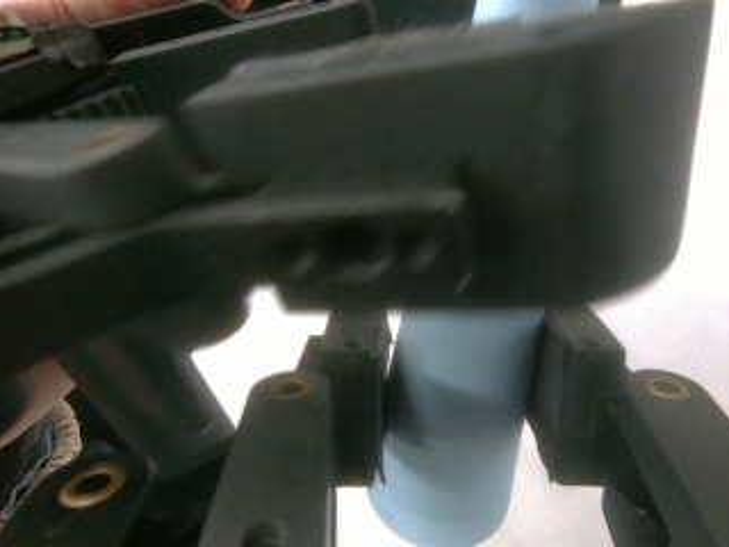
3D distance between the blue handle located at x=454, y=445 and the spot at x=627, y=320: 0.112 metres
3D distance between the spot at x=420, y=482 and the spot at x=288, y=422: 0.032 metres
3D distance between the spot at x=547, y=525 and the spot at x=431, y=454: 0.082 metres
3D distance between the spot at x=582, y=493 and the spot at x=110, y=390: 0.129 metres
